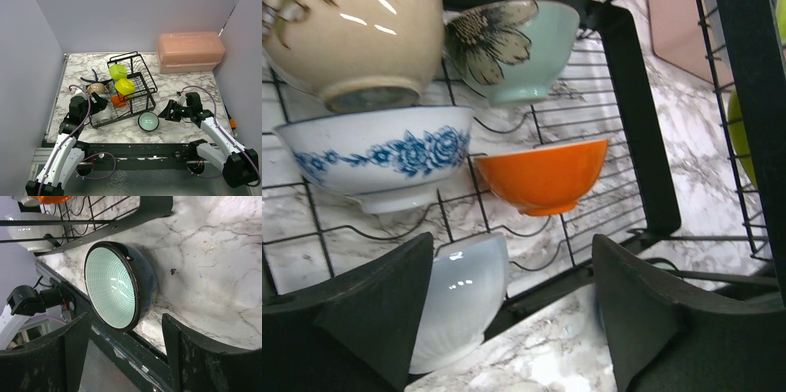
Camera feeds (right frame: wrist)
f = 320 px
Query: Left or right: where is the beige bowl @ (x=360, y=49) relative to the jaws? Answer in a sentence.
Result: For the beige bowl @ (x=360, y=49), it's left.
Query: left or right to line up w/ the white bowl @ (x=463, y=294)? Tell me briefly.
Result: The white bowl @ (x=463, y=294)? left.
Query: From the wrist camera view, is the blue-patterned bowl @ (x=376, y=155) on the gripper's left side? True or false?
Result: True.
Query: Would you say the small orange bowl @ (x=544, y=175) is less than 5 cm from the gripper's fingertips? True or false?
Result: False.
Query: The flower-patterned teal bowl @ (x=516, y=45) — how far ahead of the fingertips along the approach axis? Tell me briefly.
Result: 15.6 cm.
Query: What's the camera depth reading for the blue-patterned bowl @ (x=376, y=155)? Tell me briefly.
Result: Estimated at 16.4 cm.
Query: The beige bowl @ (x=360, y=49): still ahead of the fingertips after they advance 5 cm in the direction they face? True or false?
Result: True.
